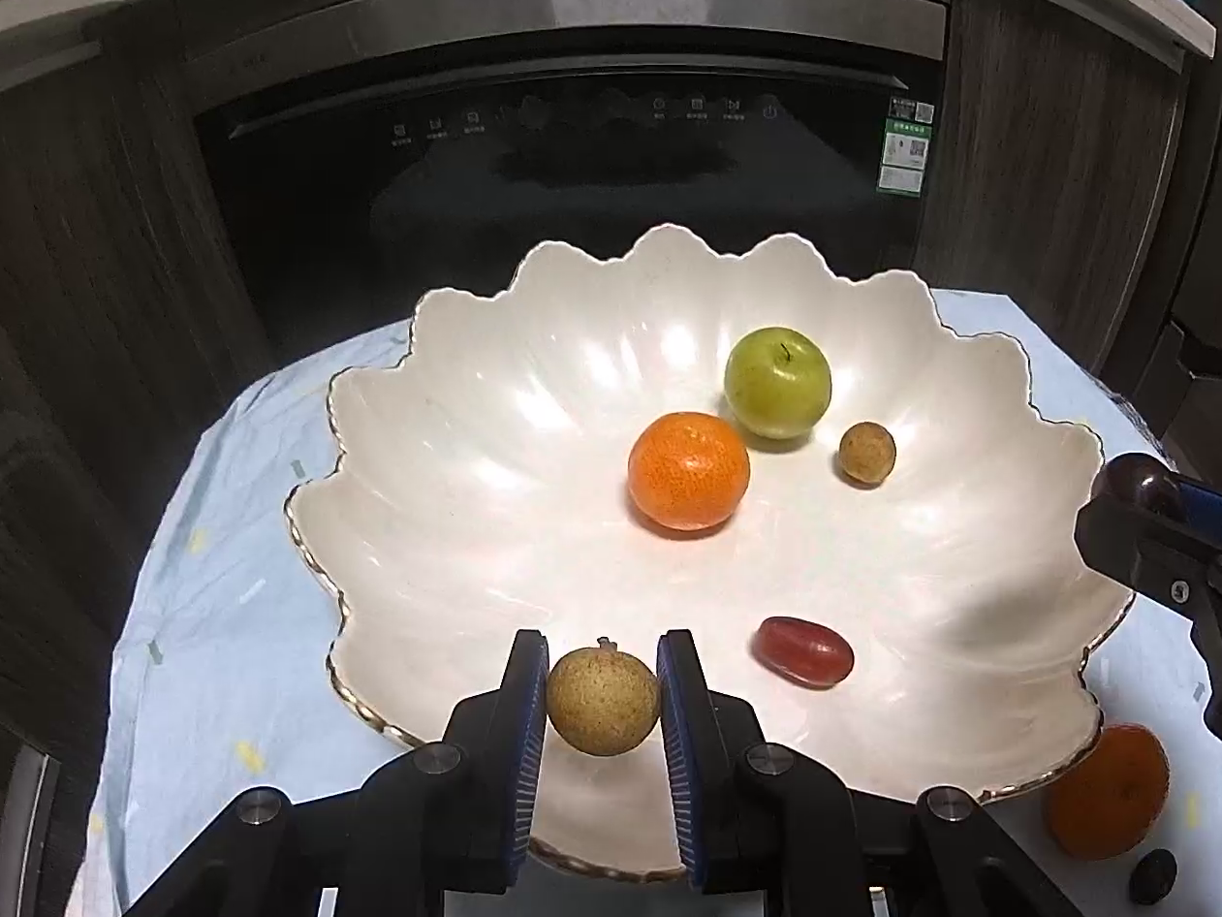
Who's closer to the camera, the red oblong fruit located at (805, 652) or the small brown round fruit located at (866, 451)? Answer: The red oblong fruit is nearer the lens.
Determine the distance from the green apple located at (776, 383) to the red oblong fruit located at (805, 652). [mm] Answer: Estimated: 110 millimeters.
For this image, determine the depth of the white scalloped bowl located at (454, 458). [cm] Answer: 23.4 centimeters, roughly.
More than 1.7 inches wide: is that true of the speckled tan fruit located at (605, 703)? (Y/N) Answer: N
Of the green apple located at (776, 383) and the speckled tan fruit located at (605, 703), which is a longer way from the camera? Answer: The green apple is further.
